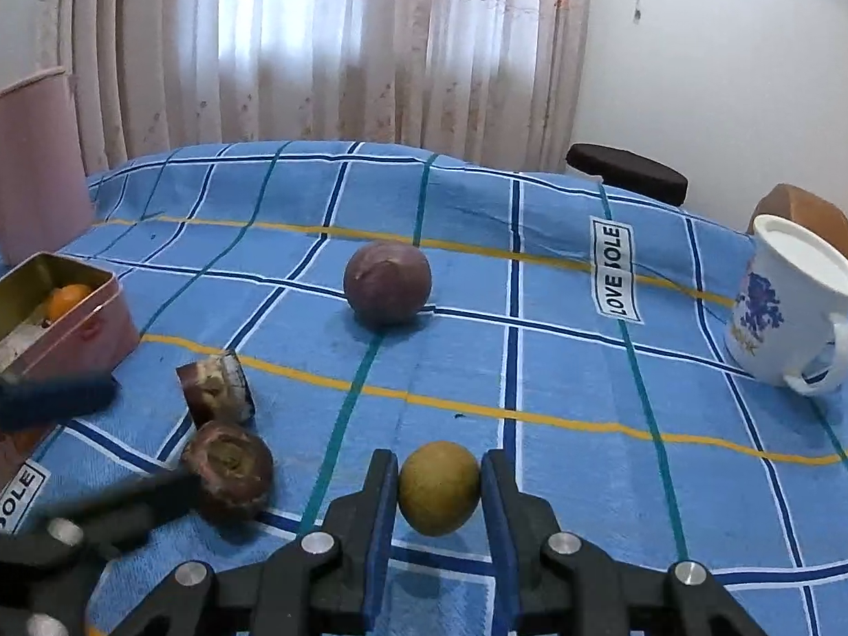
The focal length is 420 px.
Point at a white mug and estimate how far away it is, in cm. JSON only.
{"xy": [776, 328], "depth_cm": 21.0}
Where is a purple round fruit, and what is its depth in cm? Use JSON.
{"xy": [386, 281], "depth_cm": 22.3}
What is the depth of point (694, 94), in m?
1.607
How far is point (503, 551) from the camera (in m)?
0.080
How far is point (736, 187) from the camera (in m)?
1.704
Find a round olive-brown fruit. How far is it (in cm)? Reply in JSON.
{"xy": [439, 476], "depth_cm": 11.9}
